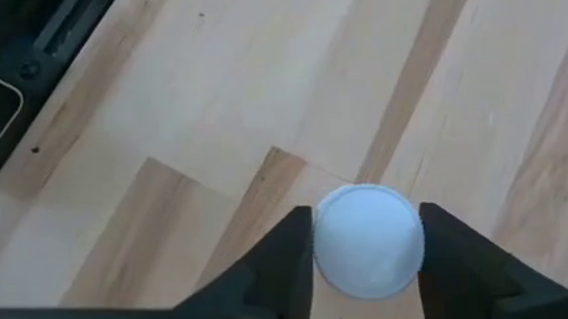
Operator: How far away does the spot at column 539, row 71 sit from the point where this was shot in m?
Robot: 0.162m
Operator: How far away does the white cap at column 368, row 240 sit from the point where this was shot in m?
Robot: 0.095m
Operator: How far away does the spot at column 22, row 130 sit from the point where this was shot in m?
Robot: 0.189m
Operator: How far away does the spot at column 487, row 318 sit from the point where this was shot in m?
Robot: 0.061m
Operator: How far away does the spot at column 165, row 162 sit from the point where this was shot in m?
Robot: 0.178m
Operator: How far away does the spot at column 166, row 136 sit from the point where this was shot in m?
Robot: 0.180m
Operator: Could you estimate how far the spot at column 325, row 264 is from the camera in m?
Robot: 0.096m
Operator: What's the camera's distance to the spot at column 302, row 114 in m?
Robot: 0.173m
